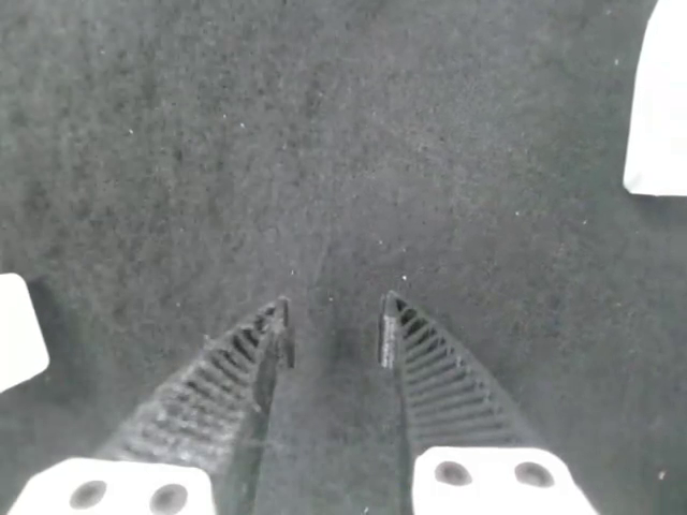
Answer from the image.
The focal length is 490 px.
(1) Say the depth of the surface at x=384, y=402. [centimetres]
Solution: around 13.7 cm
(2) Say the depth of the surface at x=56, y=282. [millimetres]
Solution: around 141 mm
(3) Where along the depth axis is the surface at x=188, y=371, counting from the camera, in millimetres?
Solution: around 98 mm
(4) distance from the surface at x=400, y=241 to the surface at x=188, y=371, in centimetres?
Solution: around 6.6 cm
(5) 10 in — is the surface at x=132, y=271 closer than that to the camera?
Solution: yes
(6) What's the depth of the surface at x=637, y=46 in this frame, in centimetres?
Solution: around 13.3 cm
